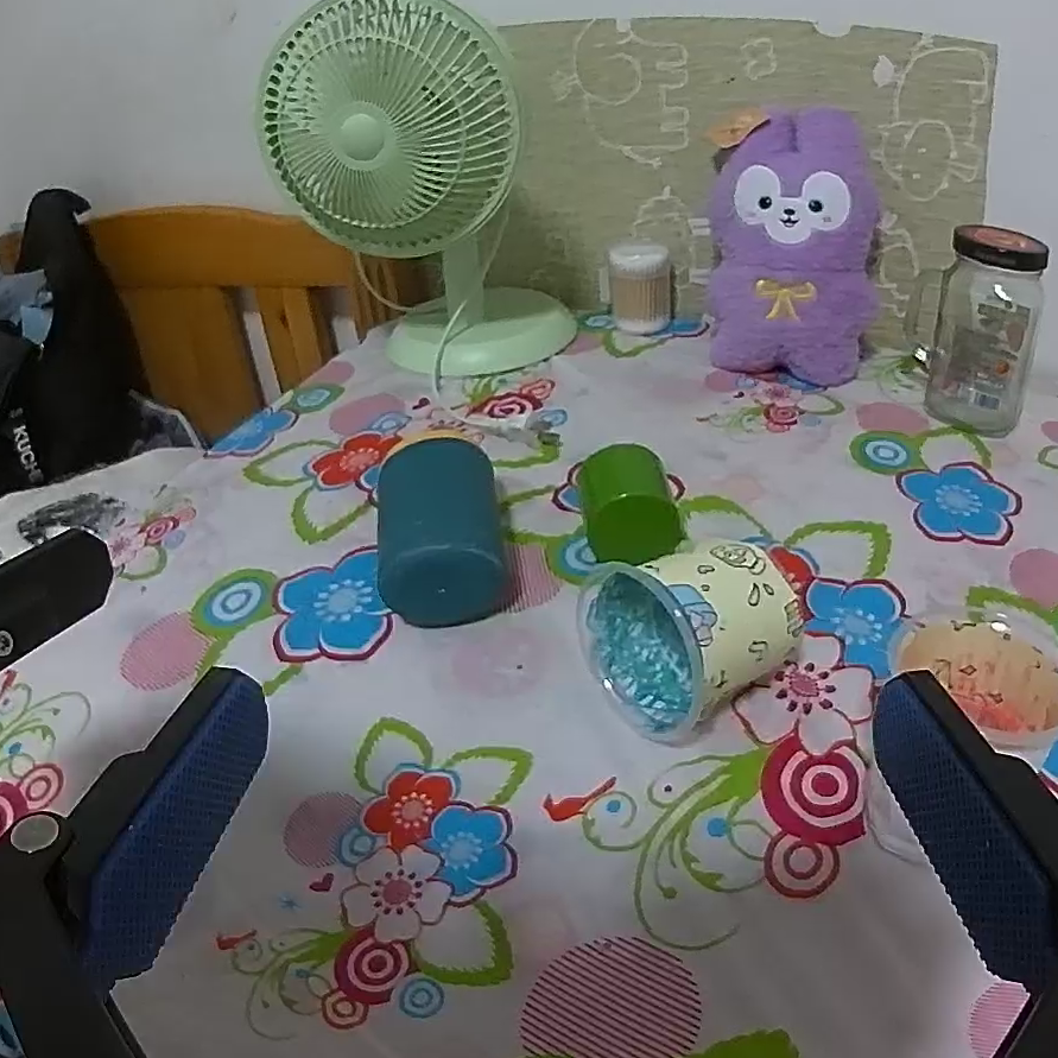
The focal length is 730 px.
If I put my fingers on the left side of the pale yellow paper cup located at (690, 640), from the camera's view, are they between the pale yellow paper cup located at (690, 640) and the dark teal cup located at (444, 533)? Answer: yes
Along the camera's left-right direction, which way would the dark teal cup located at (444, 533) have to move to get farther from the small green cup located at (631, 504): left or right? Answer: left
Want the pale yellow paper cup located at (690, 640) farther from the image centre? Push it from which side, left or right? Answer: left
